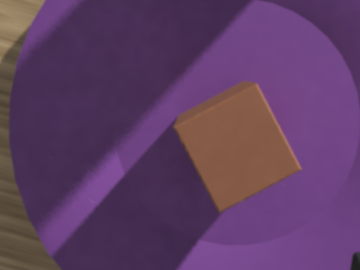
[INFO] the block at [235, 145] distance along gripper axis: 2 inches
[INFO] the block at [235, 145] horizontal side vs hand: Right
